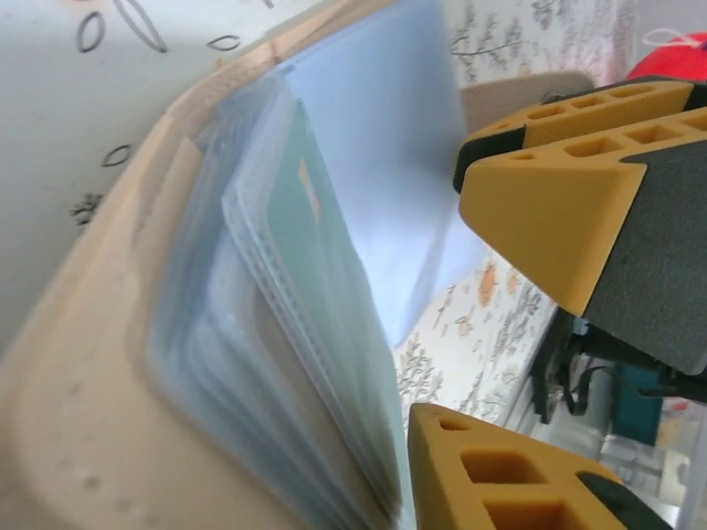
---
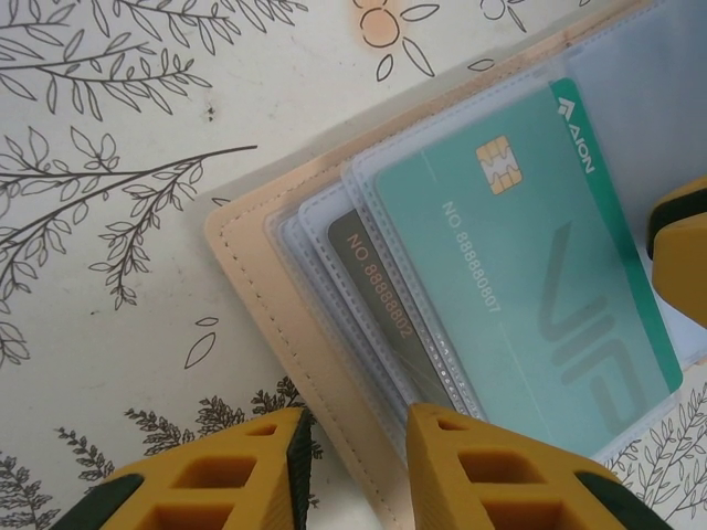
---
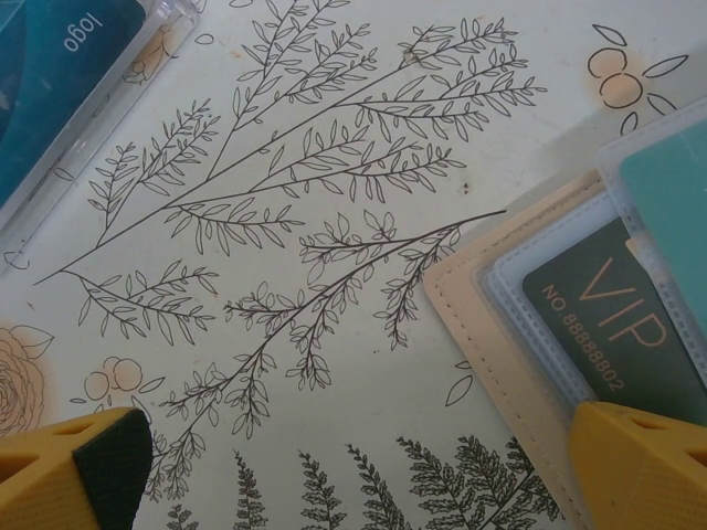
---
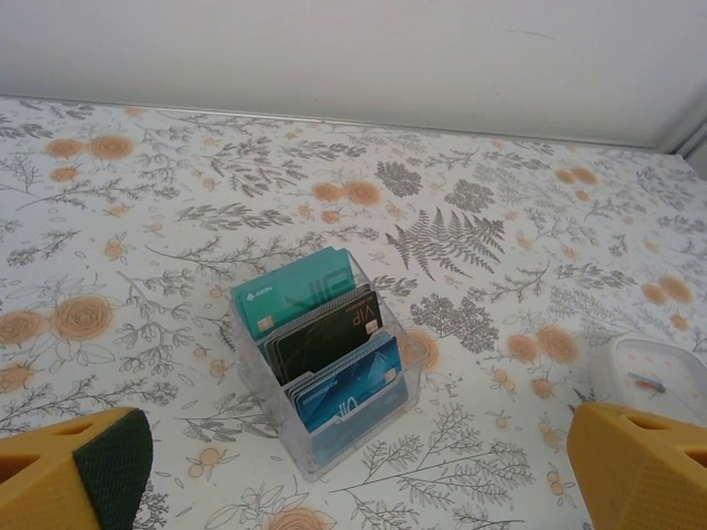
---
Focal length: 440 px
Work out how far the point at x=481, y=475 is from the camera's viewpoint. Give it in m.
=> 0.318 m
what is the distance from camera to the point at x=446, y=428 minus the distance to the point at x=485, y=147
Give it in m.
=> -0.278 m
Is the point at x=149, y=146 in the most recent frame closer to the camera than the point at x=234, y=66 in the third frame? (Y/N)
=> N
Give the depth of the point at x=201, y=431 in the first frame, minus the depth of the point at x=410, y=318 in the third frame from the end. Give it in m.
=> -0.026 m
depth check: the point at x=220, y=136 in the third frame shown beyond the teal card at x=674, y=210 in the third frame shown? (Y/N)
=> Y
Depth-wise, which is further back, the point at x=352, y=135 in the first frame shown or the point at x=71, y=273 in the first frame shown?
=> the point at x=352, y=135 in the first frame shown
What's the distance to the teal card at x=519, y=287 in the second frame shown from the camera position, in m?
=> 0.100 m
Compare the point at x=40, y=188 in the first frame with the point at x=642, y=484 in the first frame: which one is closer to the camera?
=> the point at x=40, y=188 in the first frame
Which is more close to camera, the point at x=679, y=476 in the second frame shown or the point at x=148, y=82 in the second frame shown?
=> the point at x=148, y=82 in the second frame shown
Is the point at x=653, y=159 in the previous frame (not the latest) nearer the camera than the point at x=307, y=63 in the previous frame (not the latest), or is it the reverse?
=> the point at x=653, y=159 in the previous frame (not the latest)
